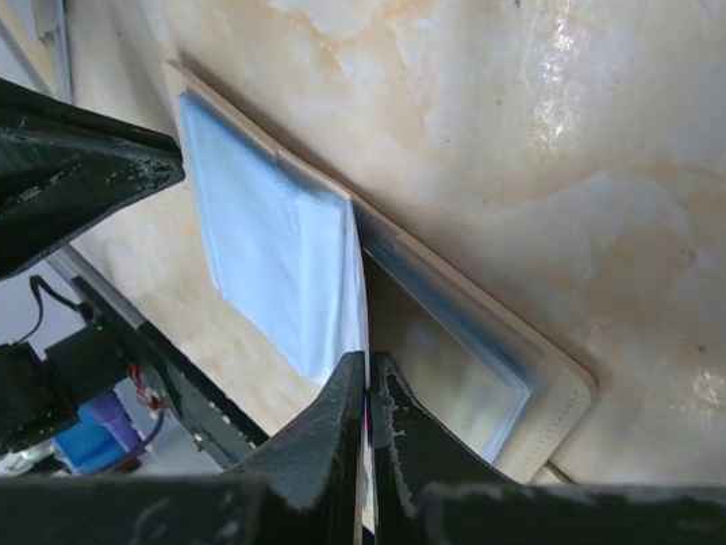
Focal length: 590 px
distance camera to pixel x=456, y=152 (centimetres) = 11.9
depth to pixel x=246, y=359 (centimetres) = 31.2
camera range to pixel x=319, y=80 (centimetres) = 14.1
measured depth of pixel x=357, y=296 (centimetres) = 15.0
